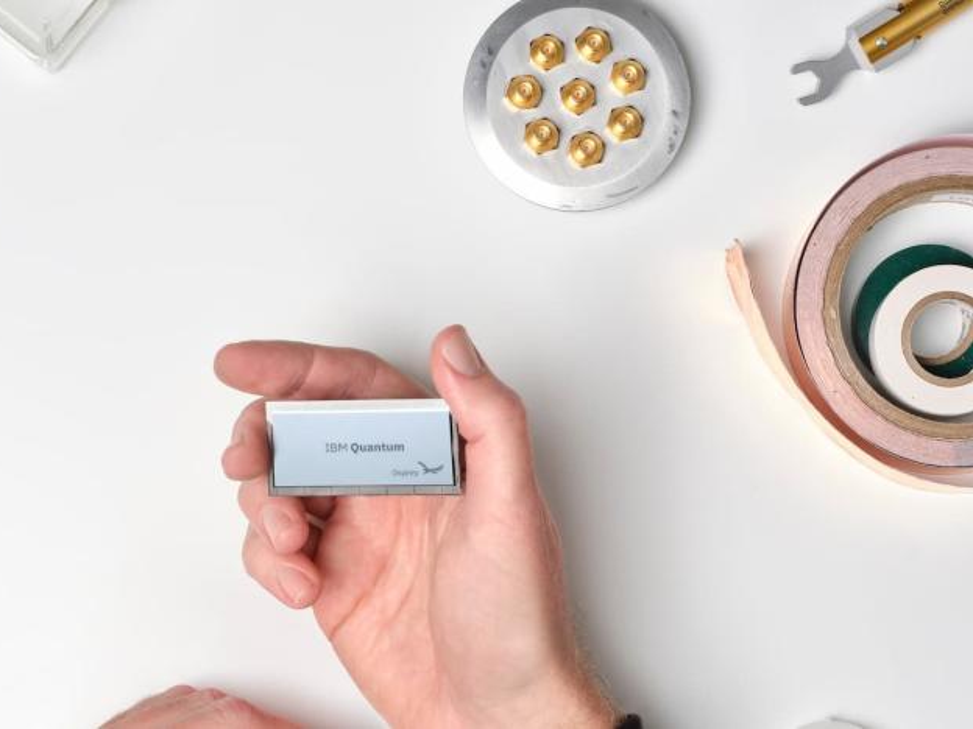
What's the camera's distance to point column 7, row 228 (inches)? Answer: roughly 25.5 in
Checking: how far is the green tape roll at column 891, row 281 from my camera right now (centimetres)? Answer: roughly 63.4 cm
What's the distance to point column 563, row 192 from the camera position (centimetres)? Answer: roughly 63.5 cm
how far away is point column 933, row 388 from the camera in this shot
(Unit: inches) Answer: roughly 24.5 in
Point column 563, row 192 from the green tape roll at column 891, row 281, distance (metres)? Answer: roughly 0.138 m
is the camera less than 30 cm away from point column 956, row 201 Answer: no
